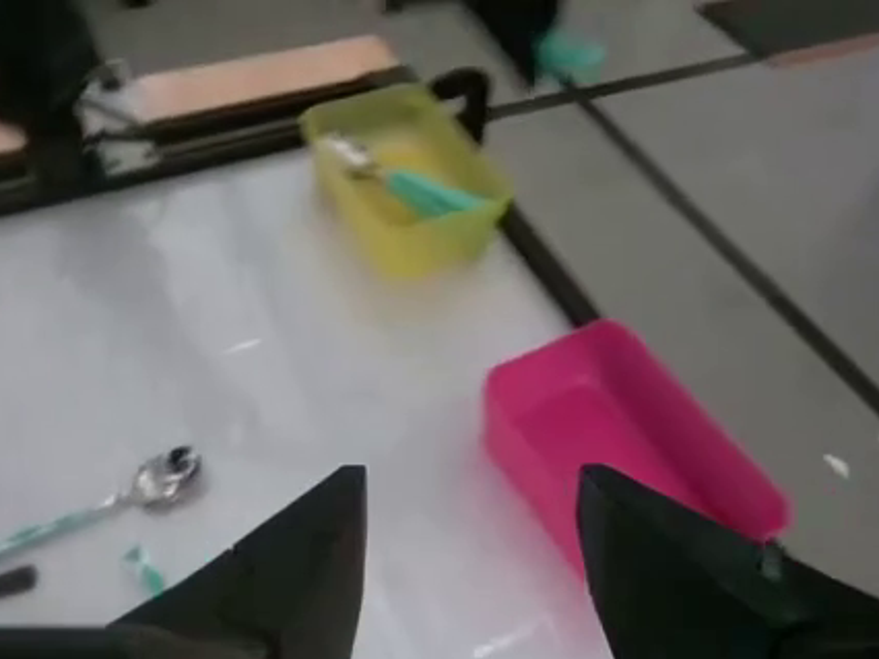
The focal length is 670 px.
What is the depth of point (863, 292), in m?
1.849
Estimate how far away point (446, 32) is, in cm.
251.4
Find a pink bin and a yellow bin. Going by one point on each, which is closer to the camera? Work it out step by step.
Pink bin: at (589, 405), depth ~ 52.9 cm
Yellow bin: at (395, 120), depth ~ 67.4 cm
Depths: 52.9 < 67.4
Answer: pink bin
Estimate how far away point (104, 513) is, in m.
0.456
